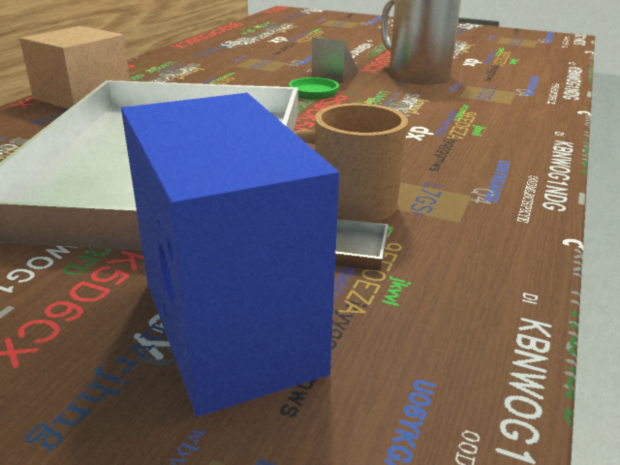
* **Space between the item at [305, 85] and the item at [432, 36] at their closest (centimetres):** 9.4 centimeters
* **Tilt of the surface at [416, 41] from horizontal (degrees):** 90°
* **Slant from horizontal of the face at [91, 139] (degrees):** 0°
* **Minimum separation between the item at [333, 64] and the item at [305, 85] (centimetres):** 2.2 centimeters
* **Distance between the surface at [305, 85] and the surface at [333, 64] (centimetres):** 4.9 centimeters
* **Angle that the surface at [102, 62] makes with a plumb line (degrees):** 0°
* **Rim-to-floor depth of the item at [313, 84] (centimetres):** 0.8 centimeters
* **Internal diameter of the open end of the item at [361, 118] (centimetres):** 6.1 centimeters
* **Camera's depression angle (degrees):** 31°
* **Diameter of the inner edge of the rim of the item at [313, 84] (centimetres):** 5.6 centimeters
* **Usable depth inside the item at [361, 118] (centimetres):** 6.4 centimeters
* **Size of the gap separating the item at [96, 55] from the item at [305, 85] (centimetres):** 19.3 centimeters
